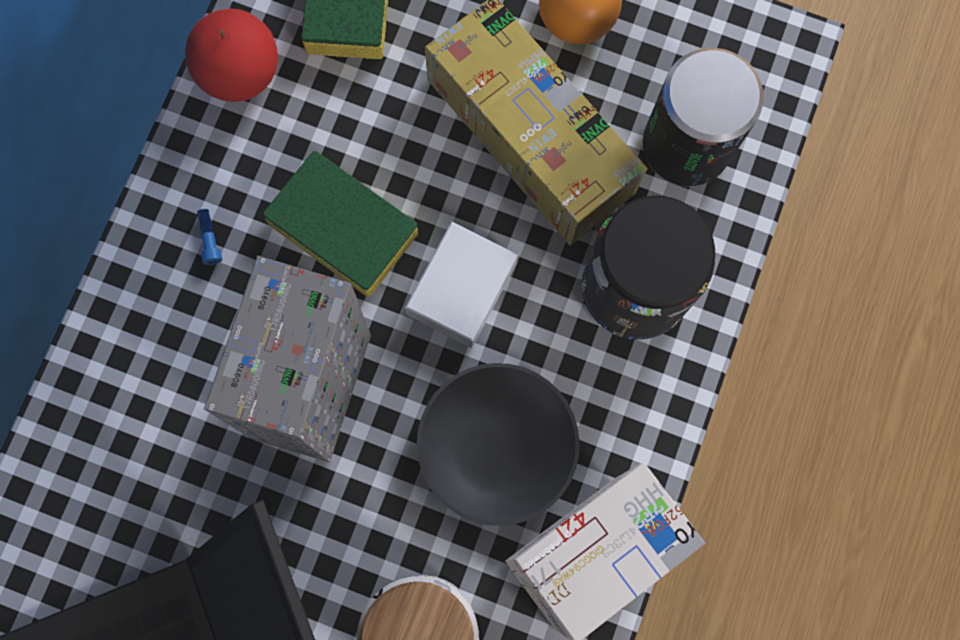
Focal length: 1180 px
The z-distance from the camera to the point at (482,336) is nine hundred thirty-six millimetres.
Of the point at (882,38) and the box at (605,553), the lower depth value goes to the box at (605,553).
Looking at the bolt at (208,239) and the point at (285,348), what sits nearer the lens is the point at (285,348).
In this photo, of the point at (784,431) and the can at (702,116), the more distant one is the point at (784,431).
